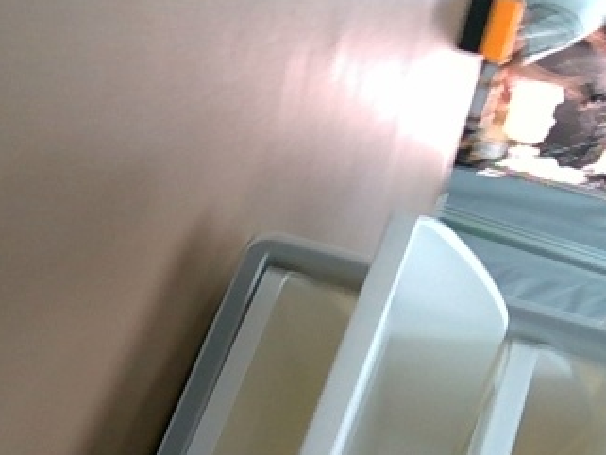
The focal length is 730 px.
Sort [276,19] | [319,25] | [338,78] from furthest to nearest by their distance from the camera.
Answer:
[338,78] > [319,25] > [276,19]

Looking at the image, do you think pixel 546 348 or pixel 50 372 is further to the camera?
pixel 546 348

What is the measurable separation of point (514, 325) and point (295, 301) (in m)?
0.116

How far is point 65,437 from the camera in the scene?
25.1 cm

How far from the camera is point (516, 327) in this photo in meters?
0.374

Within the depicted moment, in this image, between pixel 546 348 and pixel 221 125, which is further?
pixel 546 348

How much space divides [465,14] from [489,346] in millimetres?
737

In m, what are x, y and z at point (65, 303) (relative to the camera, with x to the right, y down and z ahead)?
(-0.076, 0.024, 0.228)

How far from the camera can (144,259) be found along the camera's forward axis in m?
0.277

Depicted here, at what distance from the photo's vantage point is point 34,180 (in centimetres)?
19.8

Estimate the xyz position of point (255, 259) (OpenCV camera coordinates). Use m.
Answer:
(-0.025, 0.018, 0.392)

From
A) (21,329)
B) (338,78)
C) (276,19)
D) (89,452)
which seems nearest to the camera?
(21,329)

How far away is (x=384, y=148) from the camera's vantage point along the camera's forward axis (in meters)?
0.728

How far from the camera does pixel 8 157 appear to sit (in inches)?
7.28

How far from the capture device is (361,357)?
0.271 m

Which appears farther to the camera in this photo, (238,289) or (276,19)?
(238,289)

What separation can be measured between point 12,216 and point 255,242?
0.695 ft

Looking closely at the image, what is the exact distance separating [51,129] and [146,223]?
7.5 centimetres

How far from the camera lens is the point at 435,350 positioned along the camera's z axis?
392mm

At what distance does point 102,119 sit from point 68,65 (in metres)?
0.026

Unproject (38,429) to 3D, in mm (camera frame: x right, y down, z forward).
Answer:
(-87, 67, 232)

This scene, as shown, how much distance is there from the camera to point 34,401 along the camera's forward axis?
0.738 ft

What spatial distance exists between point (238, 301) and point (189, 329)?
0.043 metres
